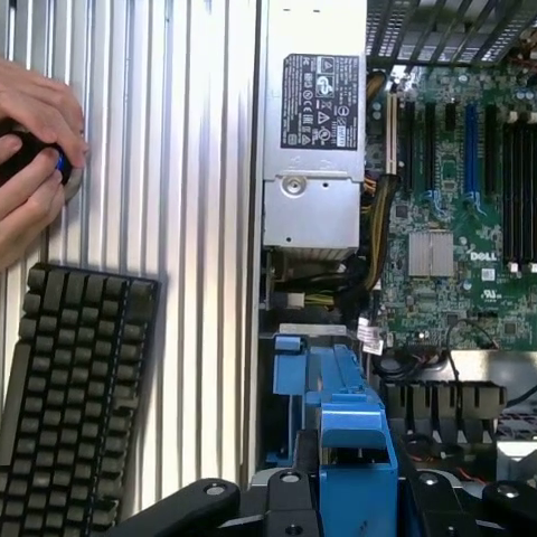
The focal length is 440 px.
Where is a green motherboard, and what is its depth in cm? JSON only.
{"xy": [531, 220], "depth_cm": 43.1}
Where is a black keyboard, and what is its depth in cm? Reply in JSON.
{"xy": [84, 344], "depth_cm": 40.9}
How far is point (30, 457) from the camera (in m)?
0.40
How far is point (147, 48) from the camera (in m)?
0.45
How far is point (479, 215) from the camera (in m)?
0.43
